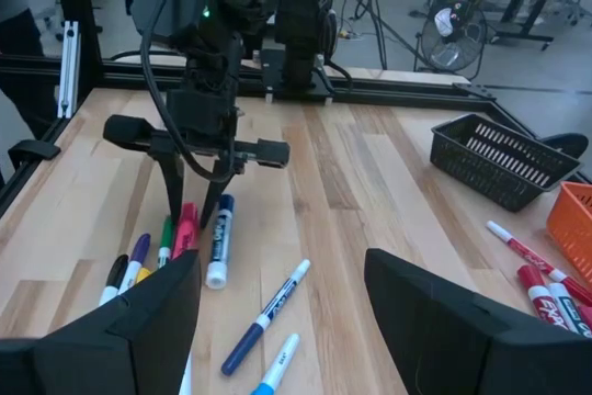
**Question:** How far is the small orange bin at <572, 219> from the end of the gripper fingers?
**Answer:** 44.1 cm

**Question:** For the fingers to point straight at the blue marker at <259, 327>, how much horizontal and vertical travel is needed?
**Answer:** left by 0.2 cm, then down by 14.8 cm

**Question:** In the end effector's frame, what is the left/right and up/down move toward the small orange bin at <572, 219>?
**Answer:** right by 34.3 cm, then down by 10.1 cm

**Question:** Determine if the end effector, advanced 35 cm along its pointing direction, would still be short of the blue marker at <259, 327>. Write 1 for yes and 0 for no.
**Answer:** 0

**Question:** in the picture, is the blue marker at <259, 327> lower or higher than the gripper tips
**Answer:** lower

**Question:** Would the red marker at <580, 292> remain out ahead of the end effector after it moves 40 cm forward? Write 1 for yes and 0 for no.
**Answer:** 0

